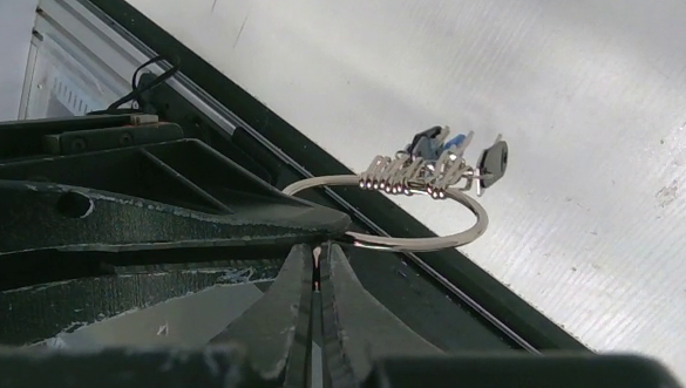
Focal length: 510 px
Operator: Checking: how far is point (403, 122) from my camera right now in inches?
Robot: Around 15.5 in.
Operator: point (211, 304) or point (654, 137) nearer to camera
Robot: Point (654, 137).
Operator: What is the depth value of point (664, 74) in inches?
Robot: Around 12.1 in.
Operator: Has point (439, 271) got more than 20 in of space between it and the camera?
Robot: Nope.
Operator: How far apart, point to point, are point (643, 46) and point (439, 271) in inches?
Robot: Around 8.3 in.
